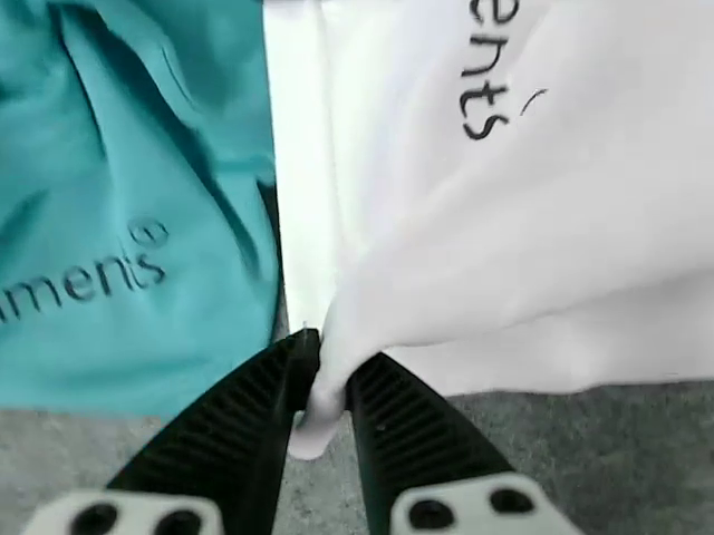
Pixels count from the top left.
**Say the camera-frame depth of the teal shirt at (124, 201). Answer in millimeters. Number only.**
165

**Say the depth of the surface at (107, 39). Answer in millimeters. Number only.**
138

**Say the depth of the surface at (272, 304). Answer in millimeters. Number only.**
181

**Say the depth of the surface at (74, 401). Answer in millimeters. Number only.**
187

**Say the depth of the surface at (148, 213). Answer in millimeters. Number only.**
166

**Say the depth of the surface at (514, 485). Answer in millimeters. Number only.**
77

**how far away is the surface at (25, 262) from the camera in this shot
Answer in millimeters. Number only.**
178

